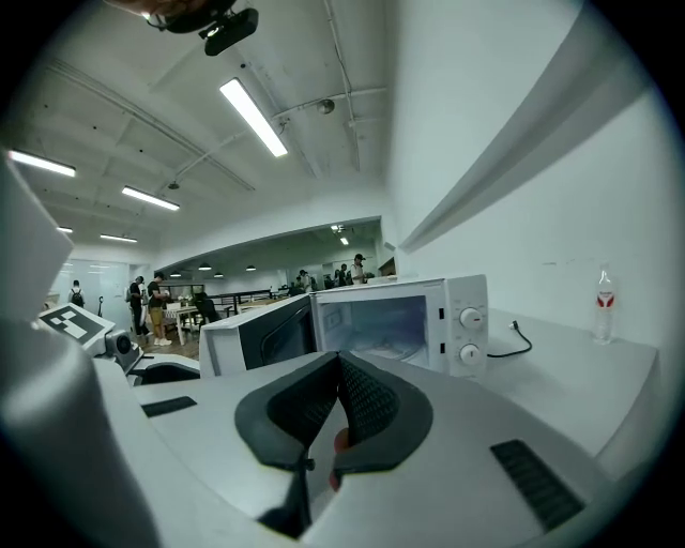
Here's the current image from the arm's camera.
**Question:** Tell me if the open microwave at (459, 320) is farther away than point (308, 158).
(A) No
(B) Yes
**Answer:** (A)

**Question:** Which is farther away in this picture, point (401, 271) or point (287, 224)?
(A) point (287, 224)
(B) point (401, 271)
**Answer:** (A)

**Question:** Who is nearer to the camera, point (422, 252) or point (280, 162)?
(A) point (422, 252)
(B) point (280, 162)
**Answer:** (A)

**Question:** Compute the depth of point (255, 178) in camera coordinates.
(A) 19.3 feet
(B) 9.5 feet
**Answer:** (B)

**Question:** Range to point (208, 308)?
(A) 8.1 feet
(B) 3.8 feet
**Answer:** (A)

**Question:** If you stretched a string from the open microwave at (459, 320) straight to point (308, 158), how long would it be?
(A) 10.0 feet
(B) 4.7 feet
**Answer:** (A)

